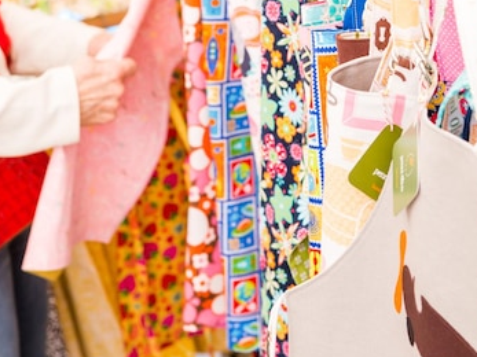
The green price tag at (406,169) — depth?
=> 1.49 metres
How long is the green price tag at (406,169) in actual size?
=> 0.09 metres
